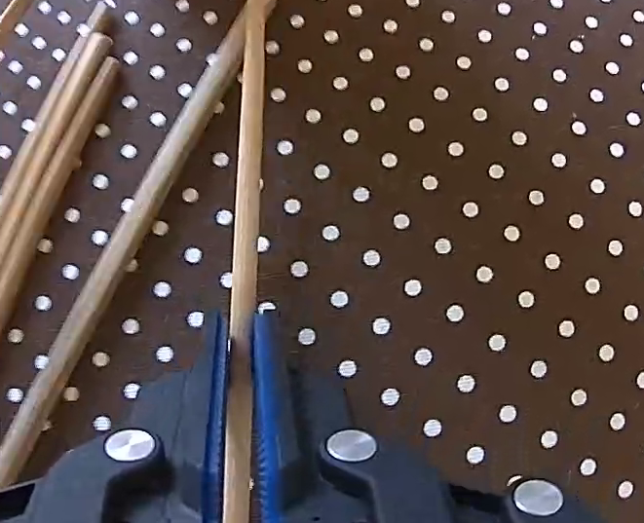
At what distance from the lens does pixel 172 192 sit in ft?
0.459

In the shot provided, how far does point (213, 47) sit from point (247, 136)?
4.0 centimetres

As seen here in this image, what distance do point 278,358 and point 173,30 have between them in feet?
0.331

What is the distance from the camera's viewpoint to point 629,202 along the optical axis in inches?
4.95

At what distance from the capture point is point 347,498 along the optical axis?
3.10 inches

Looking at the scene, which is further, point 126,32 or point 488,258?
point 126,32

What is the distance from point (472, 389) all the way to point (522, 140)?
57mm

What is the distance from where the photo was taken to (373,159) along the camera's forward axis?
13.6 centimetres

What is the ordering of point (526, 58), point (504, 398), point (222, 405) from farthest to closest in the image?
point (526, 58) > point (504, 398) > point (222, 405)

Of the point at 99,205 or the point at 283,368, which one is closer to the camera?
the point at 283,368

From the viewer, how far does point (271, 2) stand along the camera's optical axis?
15.1 cm

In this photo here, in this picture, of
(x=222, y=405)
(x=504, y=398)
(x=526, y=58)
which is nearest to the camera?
(x=222, y=405)

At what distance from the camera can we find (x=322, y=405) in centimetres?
9.7

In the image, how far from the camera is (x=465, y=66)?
0.141 metres

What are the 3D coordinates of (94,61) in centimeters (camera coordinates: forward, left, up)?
(15.1, 6.3, 5.5)

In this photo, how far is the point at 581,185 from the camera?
0.129 meters

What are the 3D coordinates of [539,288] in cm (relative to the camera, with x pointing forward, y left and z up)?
(12.3, -4.7, -0.7)

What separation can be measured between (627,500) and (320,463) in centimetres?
7.3

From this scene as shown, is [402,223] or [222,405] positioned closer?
[222,405]

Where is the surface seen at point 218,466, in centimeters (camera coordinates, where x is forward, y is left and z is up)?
(8.1, 1.4, -2.9)

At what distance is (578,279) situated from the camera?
0.123m

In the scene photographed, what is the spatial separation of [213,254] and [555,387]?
0.080 meters

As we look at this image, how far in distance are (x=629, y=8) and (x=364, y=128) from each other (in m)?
0.085
